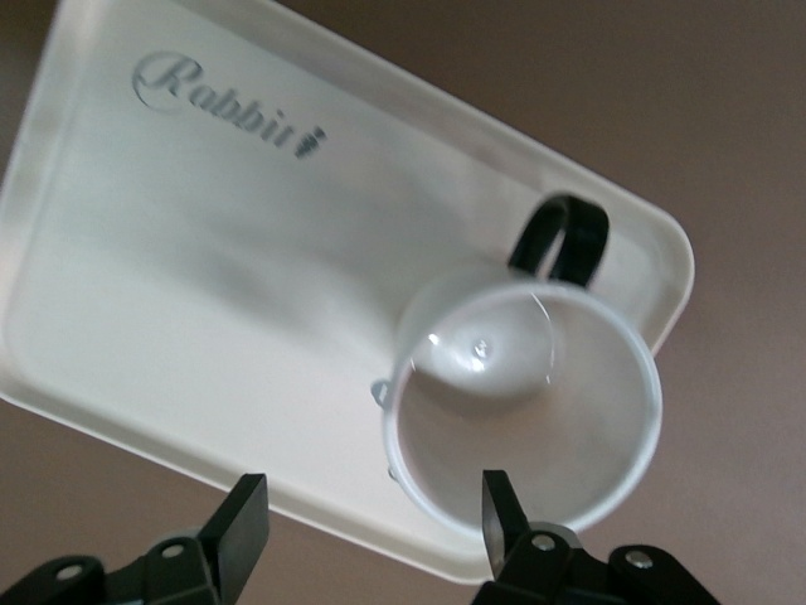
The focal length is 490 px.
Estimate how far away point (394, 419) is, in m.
0.166
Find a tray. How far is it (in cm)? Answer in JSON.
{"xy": [189, 251], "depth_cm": 23.3}
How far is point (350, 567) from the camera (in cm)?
27.7
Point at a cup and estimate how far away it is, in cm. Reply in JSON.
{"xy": [523, 405], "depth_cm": 24.4}
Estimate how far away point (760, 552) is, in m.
0.278
